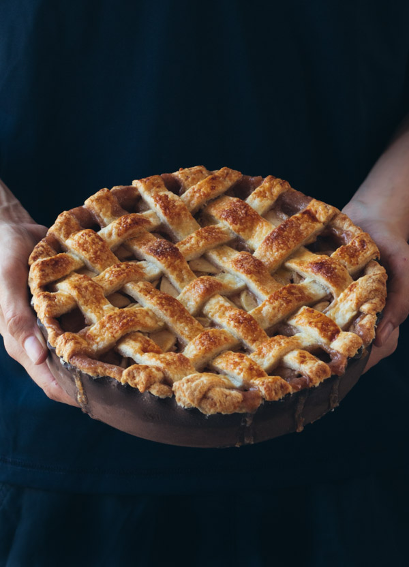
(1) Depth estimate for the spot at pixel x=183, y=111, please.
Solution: 79.6 cm or so.
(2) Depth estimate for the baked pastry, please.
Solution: 63.3 cm or so.
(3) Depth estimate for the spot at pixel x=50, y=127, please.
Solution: 80.0 cm or so.
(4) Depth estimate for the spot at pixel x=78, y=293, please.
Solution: 61.8 cm or so.
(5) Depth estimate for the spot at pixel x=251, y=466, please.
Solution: 74.7 cm or so.
